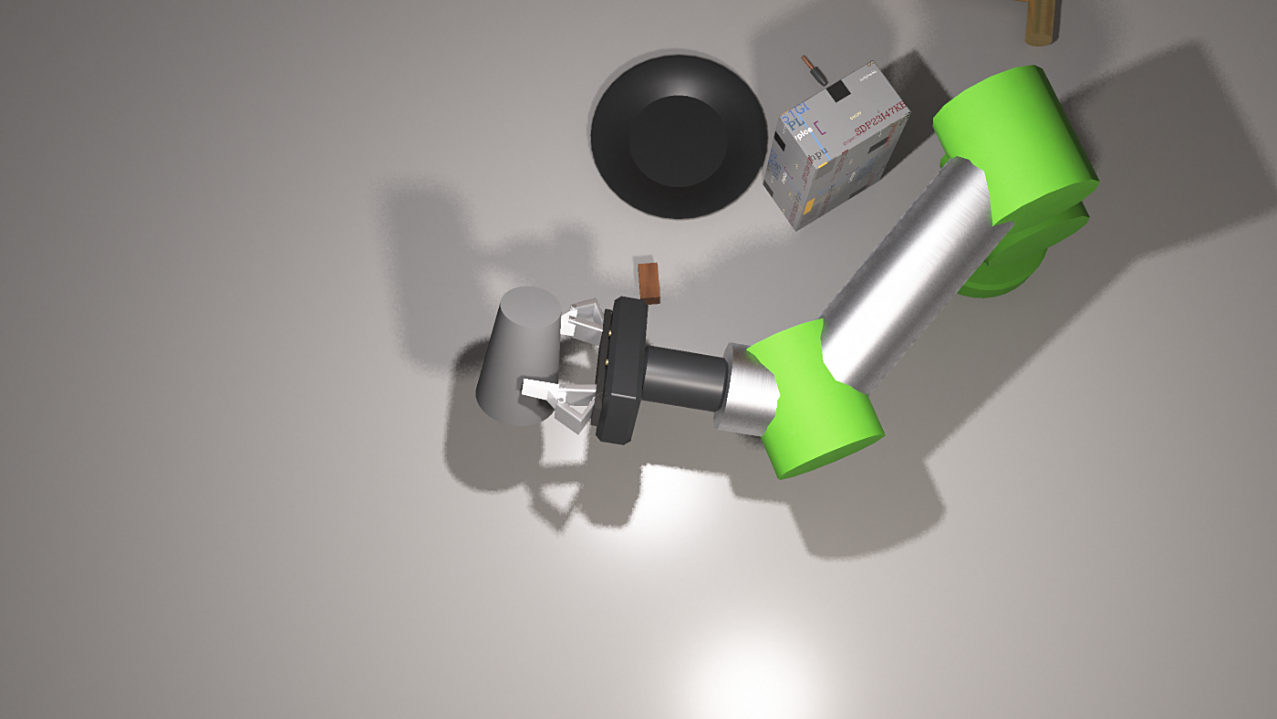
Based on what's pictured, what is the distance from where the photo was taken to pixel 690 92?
129.9 cm

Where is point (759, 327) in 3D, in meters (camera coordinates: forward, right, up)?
(1.247, 0.117, 0.031)

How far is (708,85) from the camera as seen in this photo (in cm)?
129.5

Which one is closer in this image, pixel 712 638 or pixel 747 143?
pixel 712 638

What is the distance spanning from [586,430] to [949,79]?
0.512m

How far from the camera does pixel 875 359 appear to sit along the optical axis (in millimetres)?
1014

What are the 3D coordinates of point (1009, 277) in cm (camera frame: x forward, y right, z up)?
(122.0, 35.1, 7.7)

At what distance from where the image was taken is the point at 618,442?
1.015 metres

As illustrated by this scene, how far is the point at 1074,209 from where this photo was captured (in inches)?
43.10

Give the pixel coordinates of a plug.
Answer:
[815, 72]

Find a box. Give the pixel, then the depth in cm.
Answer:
(834,145), 111.4 cm

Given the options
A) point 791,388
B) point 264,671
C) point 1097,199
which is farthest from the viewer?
point 1097,199

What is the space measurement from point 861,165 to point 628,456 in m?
0.347

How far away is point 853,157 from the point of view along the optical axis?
1.144m

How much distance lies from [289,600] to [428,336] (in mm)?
279

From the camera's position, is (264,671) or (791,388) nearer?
(791,388)

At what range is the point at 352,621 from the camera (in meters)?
1.186

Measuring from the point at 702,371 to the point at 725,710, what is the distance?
1.110 feet

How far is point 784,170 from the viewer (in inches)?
46.87
